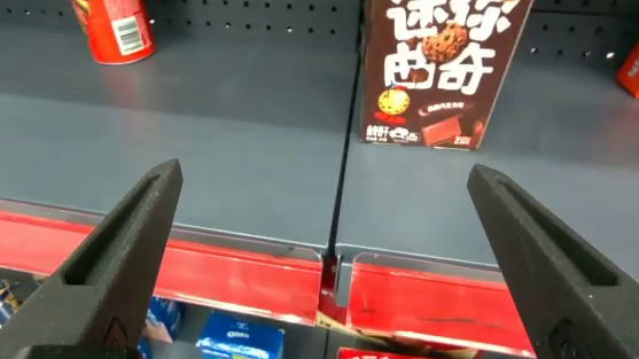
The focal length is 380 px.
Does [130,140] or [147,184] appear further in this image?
[130,140]

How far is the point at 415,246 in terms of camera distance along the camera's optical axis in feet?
0.722

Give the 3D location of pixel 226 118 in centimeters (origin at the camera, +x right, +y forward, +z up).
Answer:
(-8.0, 31.9, 5.2)

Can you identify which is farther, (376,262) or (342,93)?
(342,93)

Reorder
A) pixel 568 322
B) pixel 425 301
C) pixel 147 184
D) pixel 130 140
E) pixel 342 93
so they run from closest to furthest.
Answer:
pixel 568 322 < pixel 147 184 < pixel 425 301 < pixel 130 140 < pixel 342 93

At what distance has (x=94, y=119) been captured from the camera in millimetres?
310

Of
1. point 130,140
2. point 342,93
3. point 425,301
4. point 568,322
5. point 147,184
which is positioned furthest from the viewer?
point 342,93

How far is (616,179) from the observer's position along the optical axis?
0.274 meters

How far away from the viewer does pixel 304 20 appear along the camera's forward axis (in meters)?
0.427

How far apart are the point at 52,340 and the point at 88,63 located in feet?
1.354

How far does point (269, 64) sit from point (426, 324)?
0.965 ft

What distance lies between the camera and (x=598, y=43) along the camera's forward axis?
0.403 m

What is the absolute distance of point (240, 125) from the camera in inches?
12.28

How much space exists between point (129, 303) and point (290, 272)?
5.60 inches

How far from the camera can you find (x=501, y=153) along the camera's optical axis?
29.2 cm

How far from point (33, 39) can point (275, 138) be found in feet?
1.182

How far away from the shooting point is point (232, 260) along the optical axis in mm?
220

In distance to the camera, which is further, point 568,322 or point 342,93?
point 342,93

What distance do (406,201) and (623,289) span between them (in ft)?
0.563

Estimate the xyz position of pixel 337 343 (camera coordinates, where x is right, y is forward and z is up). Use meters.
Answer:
(0.028, 0.572, -0.252)

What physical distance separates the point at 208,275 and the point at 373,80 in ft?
0.563

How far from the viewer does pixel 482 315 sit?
0.700 feet

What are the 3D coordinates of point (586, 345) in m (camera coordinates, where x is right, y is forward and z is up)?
(0.051, 0.074, -0.032)
